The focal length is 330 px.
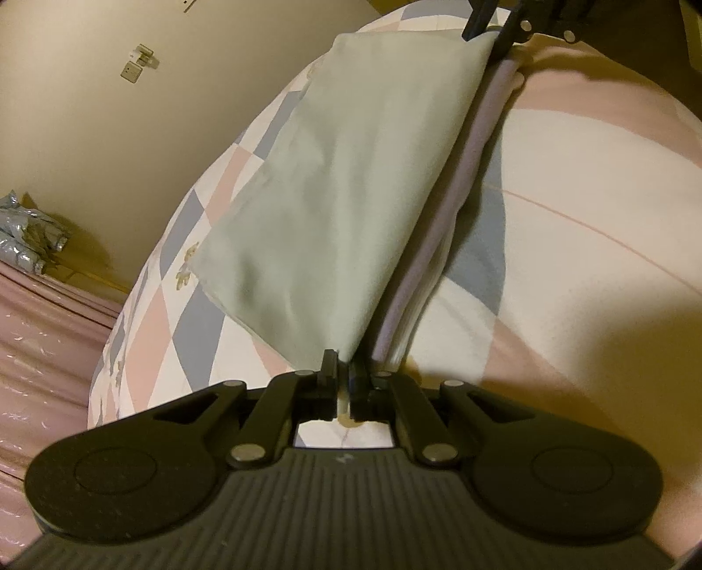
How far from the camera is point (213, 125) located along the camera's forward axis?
1285mm

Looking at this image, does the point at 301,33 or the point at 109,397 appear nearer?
the point at 109,397

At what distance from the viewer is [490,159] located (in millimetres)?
161

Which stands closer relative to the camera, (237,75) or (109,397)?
(109,397)

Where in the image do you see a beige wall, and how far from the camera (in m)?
[131,153], 1.250 m

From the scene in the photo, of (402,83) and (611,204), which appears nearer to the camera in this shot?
(611,204)

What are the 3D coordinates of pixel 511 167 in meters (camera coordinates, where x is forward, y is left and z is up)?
(0.148, -0.086, 0.060)

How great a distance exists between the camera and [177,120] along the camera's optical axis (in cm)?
121.4

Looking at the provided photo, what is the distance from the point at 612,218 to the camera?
10.1cm

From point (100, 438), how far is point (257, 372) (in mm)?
167

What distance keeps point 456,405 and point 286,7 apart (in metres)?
1.452

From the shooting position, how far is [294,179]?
0.721 ft

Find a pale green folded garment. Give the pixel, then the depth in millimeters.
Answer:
(346, 184), 187 millimeters

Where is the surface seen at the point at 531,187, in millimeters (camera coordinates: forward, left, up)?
(136, -89, 46)

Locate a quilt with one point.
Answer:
(570, 175)

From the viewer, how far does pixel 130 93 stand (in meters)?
1.036

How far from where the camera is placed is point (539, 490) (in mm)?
44

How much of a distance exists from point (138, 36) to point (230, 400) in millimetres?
1544

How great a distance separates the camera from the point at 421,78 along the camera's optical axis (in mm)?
170

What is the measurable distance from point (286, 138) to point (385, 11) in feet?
3.578
